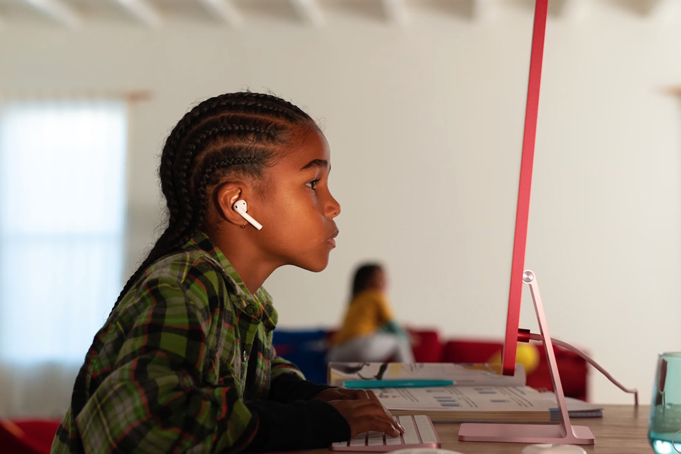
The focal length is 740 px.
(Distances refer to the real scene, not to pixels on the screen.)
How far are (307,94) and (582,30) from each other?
1978 mm

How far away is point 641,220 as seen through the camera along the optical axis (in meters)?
5.03

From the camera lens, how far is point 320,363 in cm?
441

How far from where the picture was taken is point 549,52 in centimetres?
521

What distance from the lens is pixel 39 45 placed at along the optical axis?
217 inches

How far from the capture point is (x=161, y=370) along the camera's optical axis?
2.52 feet

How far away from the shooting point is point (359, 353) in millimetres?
4152

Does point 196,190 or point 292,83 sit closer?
point 196,190

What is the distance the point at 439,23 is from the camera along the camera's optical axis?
207 inches

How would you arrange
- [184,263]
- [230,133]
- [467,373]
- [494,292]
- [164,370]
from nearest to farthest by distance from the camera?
1. [164,370]
2. [184,263]
3. [230,133]
4. [467,373]
5. [494,292]

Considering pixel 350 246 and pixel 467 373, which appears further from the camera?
pixel 350 246

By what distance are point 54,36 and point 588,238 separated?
4147 mm

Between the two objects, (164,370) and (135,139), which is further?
(135,139)

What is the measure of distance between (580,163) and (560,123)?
1.00 feet

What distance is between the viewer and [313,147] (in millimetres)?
1111

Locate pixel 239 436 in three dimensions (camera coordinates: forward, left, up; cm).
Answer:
(79, 11, -23)

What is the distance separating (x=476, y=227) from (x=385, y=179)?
0.72 m

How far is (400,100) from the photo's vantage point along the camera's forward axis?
525cm

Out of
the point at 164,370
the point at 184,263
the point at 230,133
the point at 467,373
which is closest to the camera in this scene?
the point at 164,370

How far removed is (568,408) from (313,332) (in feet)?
11.2

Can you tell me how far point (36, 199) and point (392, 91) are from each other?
2.68m

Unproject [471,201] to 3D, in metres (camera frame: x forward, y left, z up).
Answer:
(5.14, -0.91, 0.17)

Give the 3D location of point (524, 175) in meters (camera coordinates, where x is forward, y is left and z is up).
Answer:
(0.91, -0.23, 0.06)
